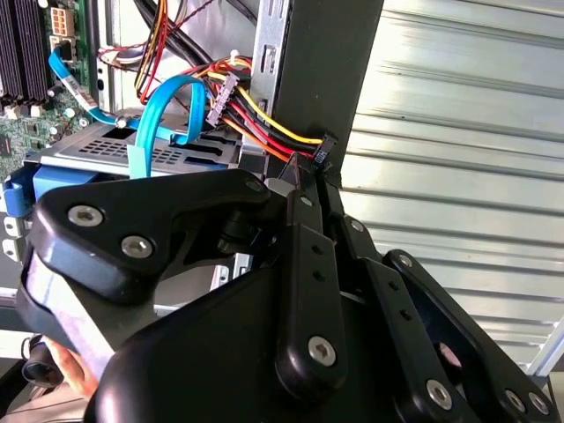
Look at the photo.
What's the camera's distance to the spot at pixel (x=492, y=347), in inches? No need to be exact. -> 4 in
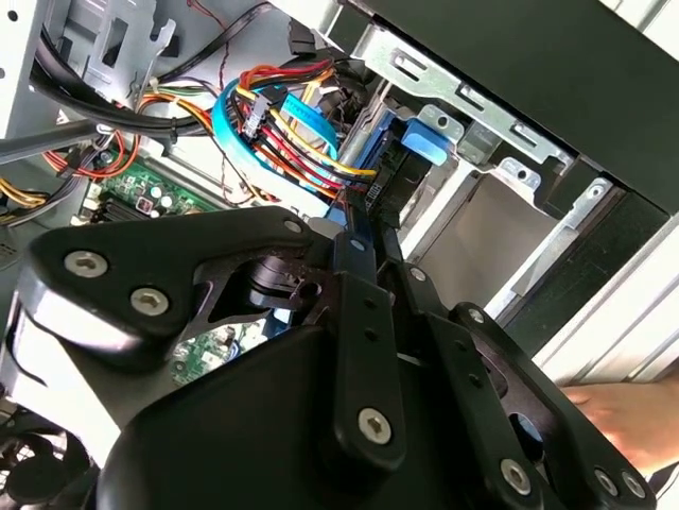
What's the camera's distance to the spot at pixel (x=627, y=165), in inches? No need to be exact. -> 5 in
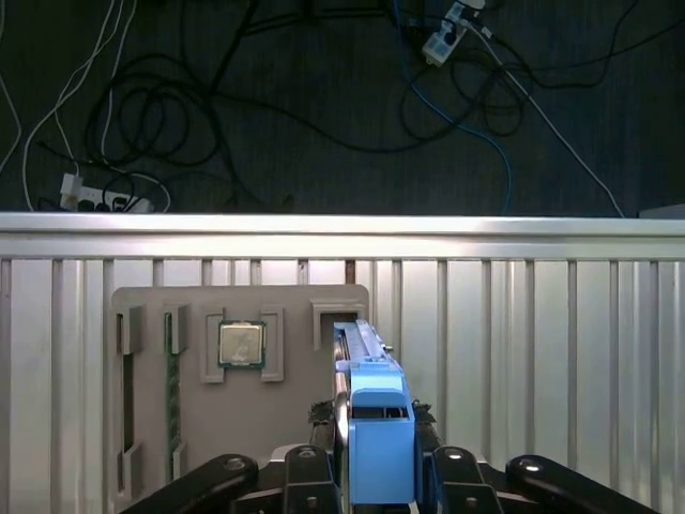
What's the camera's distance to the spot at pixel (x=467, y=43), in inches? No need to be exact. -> 48 in
